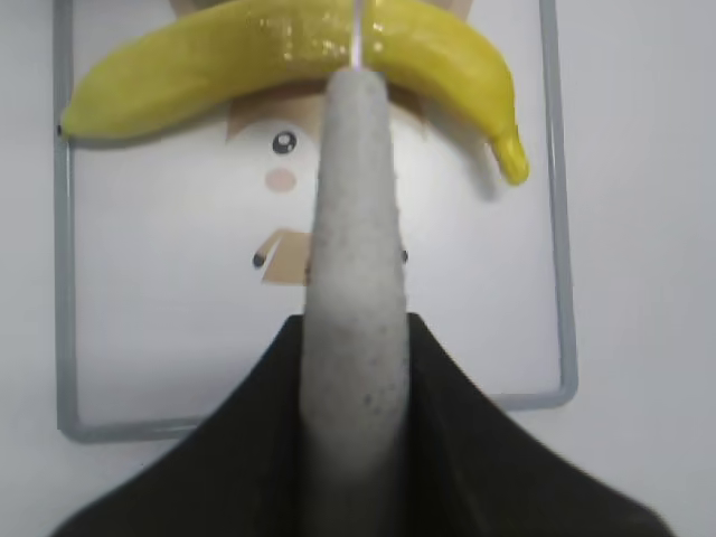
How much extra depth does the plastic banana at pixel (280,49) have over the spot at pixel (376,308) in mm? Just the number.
114
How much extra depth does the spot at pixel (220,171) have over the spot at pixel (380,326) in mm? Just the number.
140
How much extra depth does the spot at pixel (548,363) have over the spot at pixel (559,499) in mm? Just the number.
189
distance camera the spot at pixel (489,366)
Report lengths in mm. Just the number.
246
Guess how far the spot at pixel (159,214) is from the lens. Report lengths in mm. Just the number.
232
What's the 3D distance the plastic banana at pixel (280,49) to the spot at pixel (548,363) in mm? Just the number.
177
